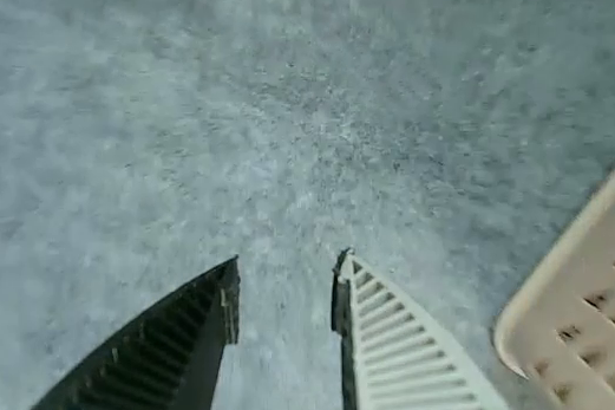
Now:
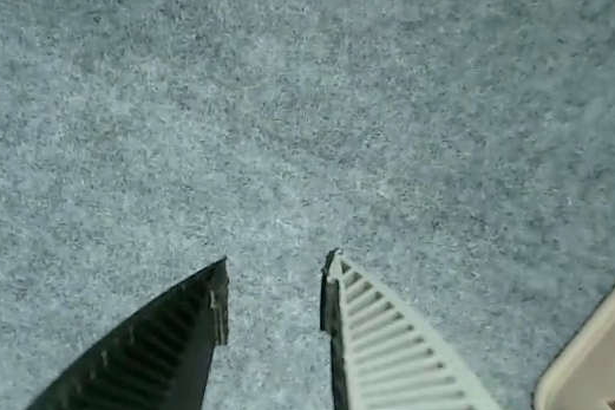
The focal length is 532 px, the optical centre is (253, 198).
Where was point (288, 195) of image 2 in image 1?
[257, 138]
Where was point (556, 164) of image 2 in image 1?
[510, 107]
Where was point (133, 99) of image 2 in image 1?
[112, 49]
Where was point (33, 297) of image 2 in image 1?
[20, 240]
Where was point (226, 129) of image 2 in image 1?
[197, 76]
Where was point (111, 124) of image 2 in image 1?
[90, 73]
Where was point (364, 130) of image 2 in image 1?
[327, 76]
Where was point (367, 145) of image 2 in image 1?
[330, 91]
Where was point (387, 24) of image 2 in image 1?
out of view
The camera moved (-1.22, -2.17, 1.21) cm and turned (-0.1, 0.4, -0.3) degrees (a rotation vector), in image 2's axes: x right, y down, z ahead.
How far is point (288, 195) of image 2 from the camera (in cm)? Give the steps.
In image 1: (257, 138)
Lens distortion: small
Without the rotation = (257, 138) rotated by (0.1, -0.4, 0.3) degrees = (254, 137)
Parallax in y = 137 - 195 = -58 px
Pixels from centre = 137 - 198 = -61 px
Depth = (focal length * move down - pixels from centre * move ahead) / parallax = (532 * (-2.17) - (-61) * 1.21) / (-58) = (-1154.44 - (-73.81)) / (-58) = -1080.63 / (-58) = 18.6 cm
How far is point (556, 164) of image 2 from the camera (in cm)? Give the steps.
In image 1: (510, 107)
Lens distortion: small
Without the rotation = (510, 107) rotated by (0.1, -0.4, 0.3) degrees = (506, 108)
Parallax in y = 108 - 164 = -56 px
Pixels from centre = 108 - 198 = -90 px
Depth = (focal length * move down - pixels from centre * move ahead) / parallax = (532 * (-2.17) - (-90) * 1.21) / (-56) = (-1154.44 - (-108.9)) / (-56) = -1045.54 / (-56) = 18.7 cm
